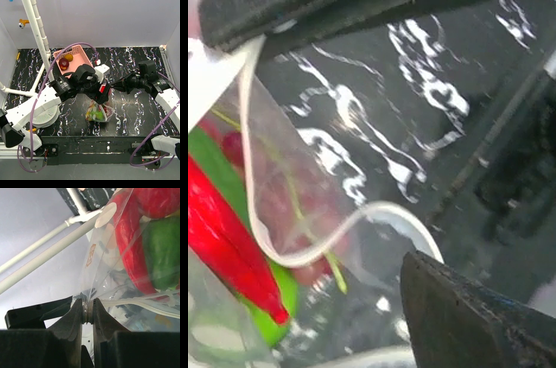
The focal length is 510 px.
1. From the camera, how far is the spot at pixel 475,133?
Approx. 470 mm.
2. Is the spot at pixel 301,25 more distant from the camera than 200 mm? Return a boolean.
False
3. Is the spot at pixel 502,260 less than 1000 mm from the camera? Return a boolean.
True
4. Is the spot at pixel 377,166 located more distant from the camera compared to the spot at pixel 297,41? Return a boolean.
True
5. Seen from the camera, which is farther off, the spot at pixel 213,76 or the spot at pixel 536,131?
The spot at pixel 536,131.
